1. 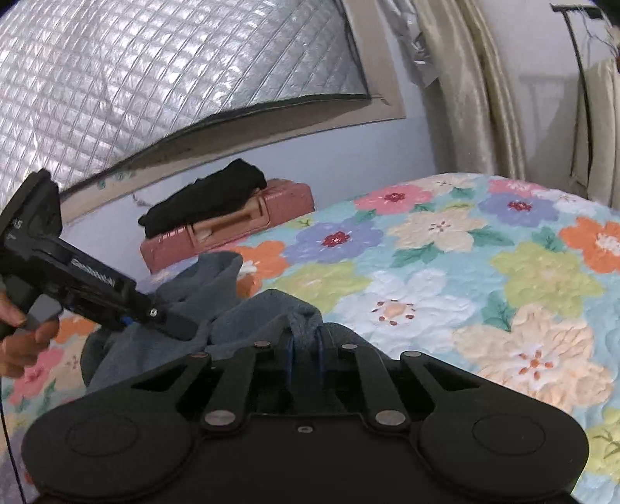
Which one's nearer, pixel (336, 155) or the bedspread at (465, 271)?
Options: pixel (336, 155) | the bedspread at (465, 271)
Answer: the bedspread at (465, 271)
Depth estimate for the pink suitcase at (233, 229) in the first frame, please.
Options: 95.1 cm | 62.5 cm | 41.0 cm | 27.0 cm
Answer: 62.5 cm
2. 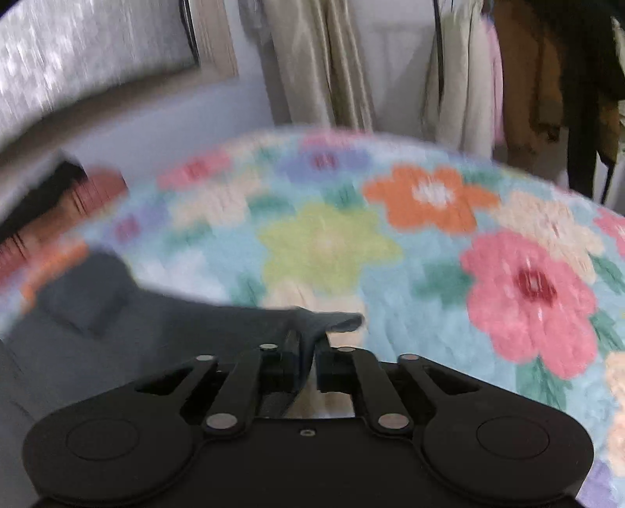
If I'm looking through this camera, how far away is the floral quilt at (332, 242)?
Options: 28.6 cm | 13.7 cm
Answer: 28.6 cm
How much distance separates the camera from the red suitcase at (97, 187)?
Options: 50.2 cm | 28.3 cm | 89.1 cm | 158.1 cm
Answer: 50.2 cm
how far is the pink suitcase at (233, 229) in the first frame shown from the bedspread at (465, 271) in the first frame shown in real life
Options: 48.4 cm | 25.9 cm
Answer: 48.4 cm
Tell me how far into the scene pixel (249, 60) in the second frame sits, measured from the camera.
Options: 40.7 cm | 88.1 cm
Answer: 88.1 cm
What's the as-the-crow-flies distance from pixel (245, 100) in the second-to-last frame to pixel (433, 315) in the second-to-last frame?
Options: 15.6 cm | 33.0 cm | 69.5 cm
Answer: 69.5 cm
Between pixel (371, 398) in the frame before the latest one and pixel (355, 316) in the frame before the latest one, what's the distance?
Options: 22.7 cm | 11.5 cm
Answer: 22.7 cm
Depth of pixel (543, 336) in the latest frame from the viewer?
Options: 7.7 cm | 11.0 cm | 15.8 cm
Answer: 15.8 cm
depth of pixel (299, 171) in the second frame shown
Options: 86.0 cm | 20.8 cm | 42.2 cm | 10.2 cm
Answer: 42.2 cm
